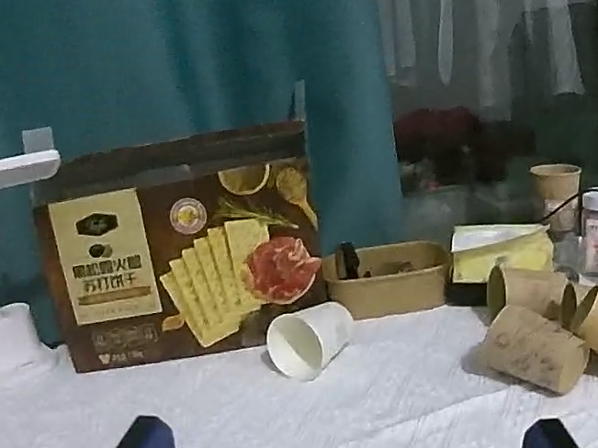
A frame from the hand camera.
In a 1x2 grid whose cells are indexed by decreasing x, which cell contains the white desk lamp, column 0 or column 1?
column 1
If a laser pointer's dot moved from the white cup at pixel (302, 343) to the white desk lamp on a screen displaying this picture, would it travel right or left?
left
